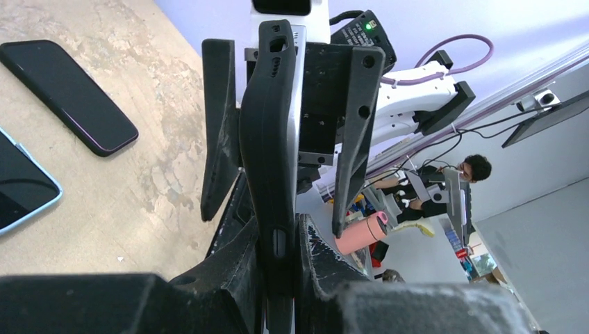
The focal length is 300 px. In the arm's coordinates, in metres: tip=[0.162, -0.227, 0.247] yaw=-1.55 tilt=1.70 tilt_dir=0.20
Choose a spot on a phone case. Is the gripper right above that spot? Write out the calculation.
Phone case: pixel (58, 186)
Where the gripper would land: below the image
Offset right in the image: about -0.079 m
Offset up in the image: about 0.123 m
Image right, in the arm's axes = (cos(yaw), sin(yaw)) = (cos(-1.55), sin(-1.55)) = (0.021, -1.000)
Image up, in the arm's axes = (-sin(yaw), cos(yaw)) = (1.000, 0.021)
Move = offset right * image right + offset up * image up = -0.079 * (0.021, -1.000) + 0.123 * (1.000, 0.021) = (0.121, 0.082) m
Goal = tip + move = (0.162, -0.227) + (0.121, 0.082) = (0.283, -0.145) m
Distance to move = sqrt(0.121^2 + 0.082^2) = 0.146 m
Lined up (within 0.02 m)? 0.146 >= 0.02, so no
